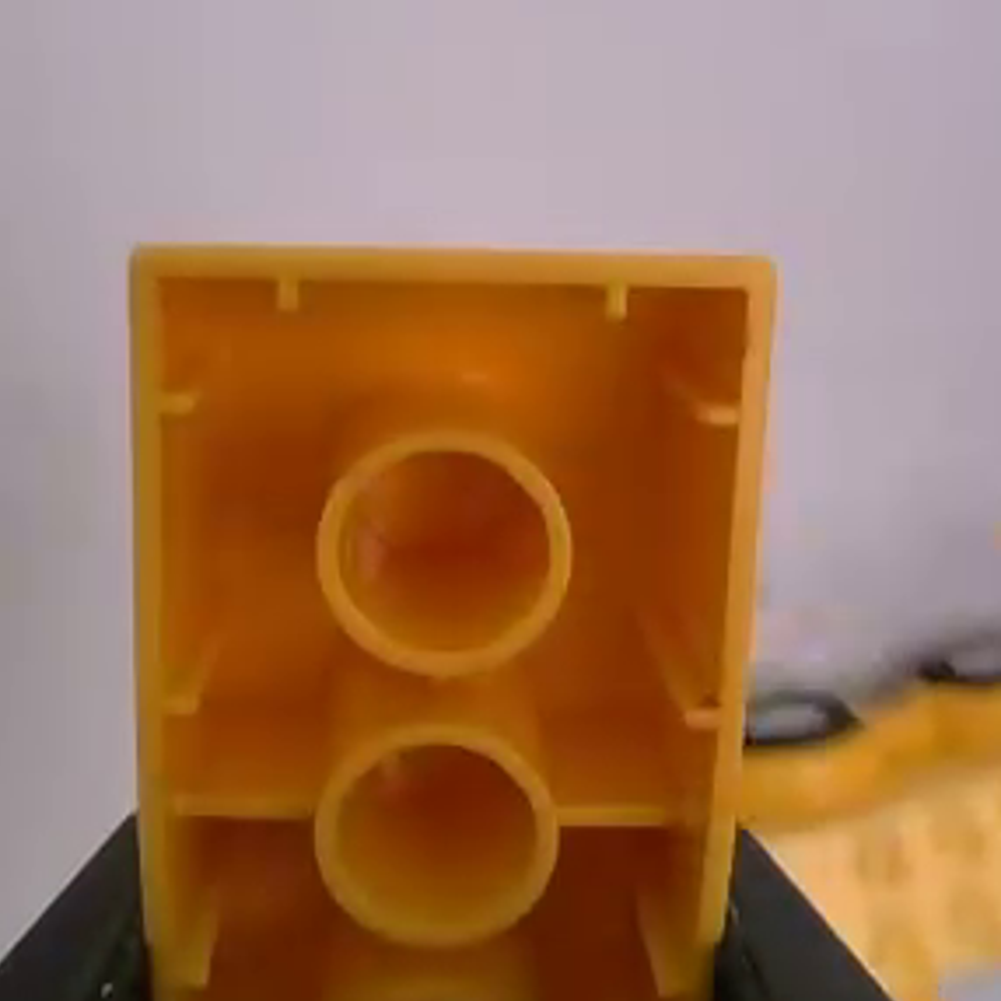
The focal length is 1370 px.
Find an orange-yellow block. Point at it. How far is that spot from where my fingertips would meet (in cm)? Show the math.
Where the fingertips would meet: at (414, 890), depth ≈ 9.5 cm
Orange-yellow block: at (453, 484), depth ≈ 8.4 cm
Ahead = object depth - fingertip depth = 8.4 - 9.5 = -1.1 cm
Right of the fingertips ≈ 0.2 cm
Down from the fingertips ≈ -2.9 cm
Straight-line distance = √(ahead² + right² + down²) = √((-1.1)² + 0.2² + (-2.9)²) = 3.1 cm
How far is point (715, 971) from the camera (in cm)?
7.5
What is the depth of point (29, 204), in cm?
24.9
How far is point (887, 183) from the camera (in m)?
0.291
